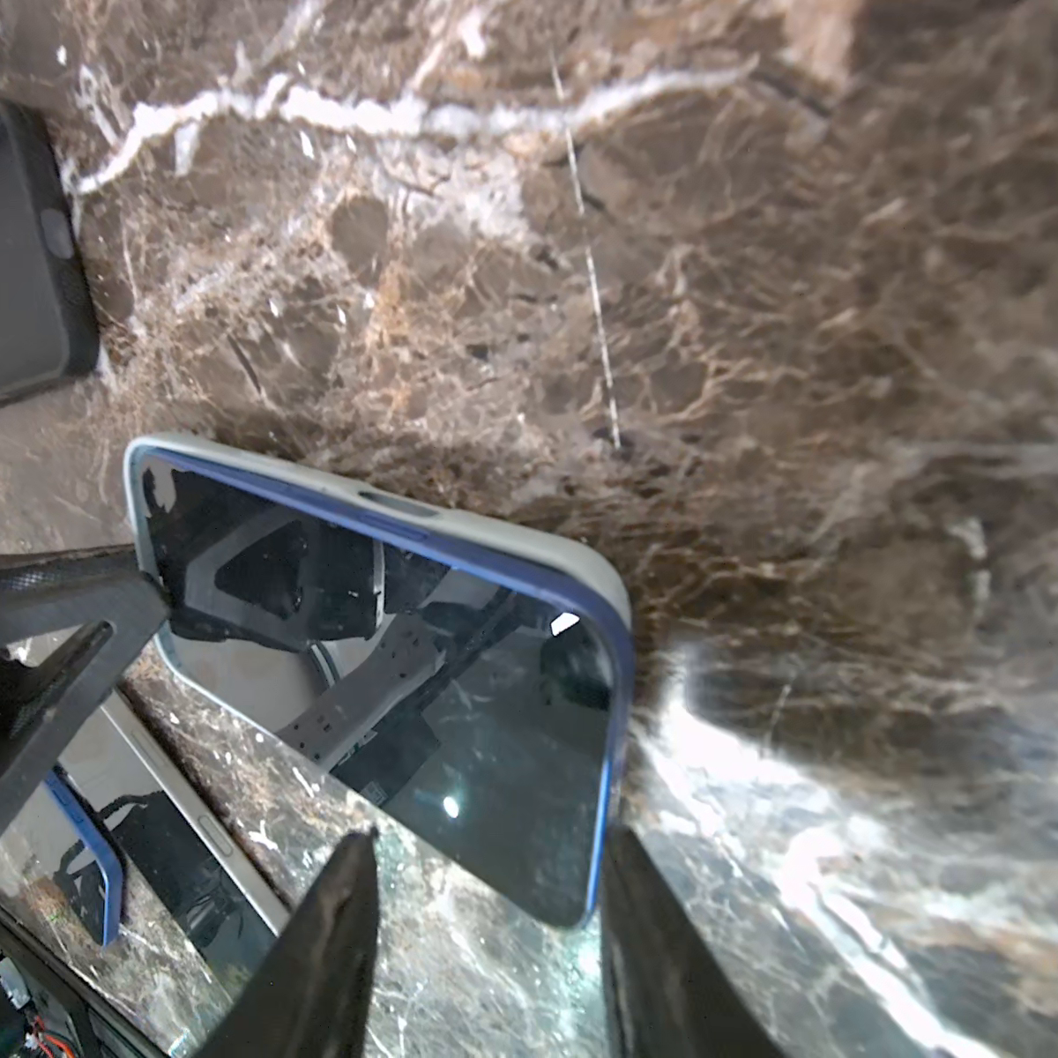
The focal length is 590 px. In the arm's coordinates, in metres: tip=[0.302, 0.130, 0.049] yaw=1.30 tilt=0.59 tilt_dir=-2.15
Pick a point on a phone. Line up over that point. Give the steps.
Phone: at (414, 637)
Going straight down, the gripper lands at: (549, 773)
Error right in the picture ~ -0.032 m
Error up in the picture ~ 0.019 m
Picture right, in the arm's axes = (cos(yaw), sin(yaw)) = (cos(1.30), sin(1.30)) = (0.267, 0.964)
Picture up, in the arm's axes = (-sin(yaw), cos(yaw)) = (-0.964, 0.267)
Move = error right * picture right + error up * picture up = -0.032 * (0.267, 0.964) + 0.019 * (-0.964, 0.267) = (-0.027, -0.026) m
Target = tip + move = (0.302, 0.130) + (-0.027, -0.026) = (0.275, 0.104) m
Length of the move = sqrt((-0.027)**2 + (-0.026)**2) = 0.037 m
Lined up before the move (within 0.02 m)? 0.037 >= 0.02, so no
